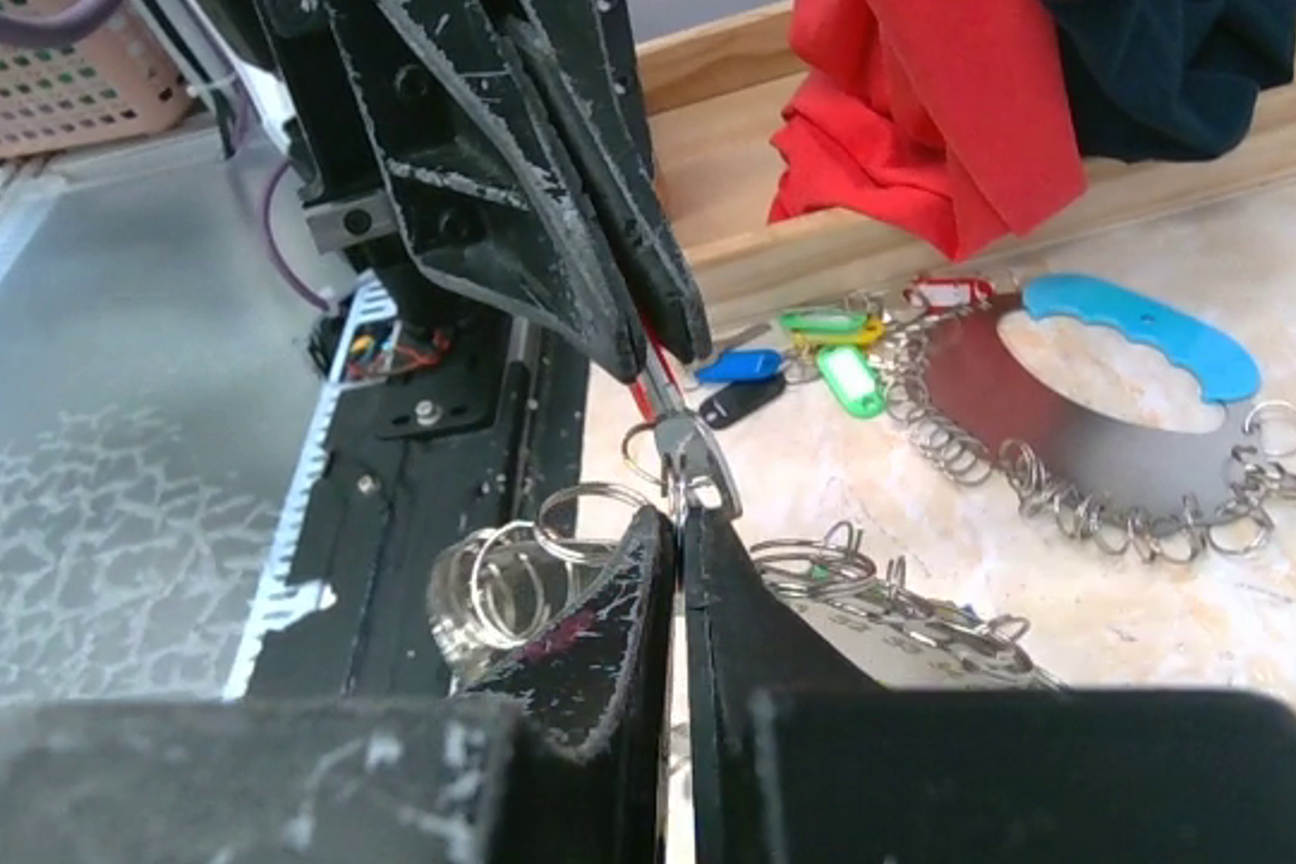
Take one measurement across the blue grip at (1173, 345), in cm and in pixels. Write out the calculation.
Physical size ≈ 11.5 cm
Edges: (1035, 279), (1259, 387)
Apparent size = √((1259 - 1035)² + (387 - 279)²) = 249 px
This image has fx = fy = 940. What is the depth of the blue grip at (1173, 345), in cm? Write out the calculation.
Depth = focal length · physical size / apparent size = 940 · 11.5 / 249 = 43.4 cm
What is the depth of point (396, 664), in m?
0.428
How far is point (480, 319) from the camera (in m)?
0.559
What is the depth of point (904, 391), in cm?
45.7
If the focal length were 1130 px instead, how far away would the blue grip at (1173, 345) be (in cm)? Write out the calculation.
Depth = focal length · physical size / apparent size = 1130 · 11.5 / 249 = 52.2 cm
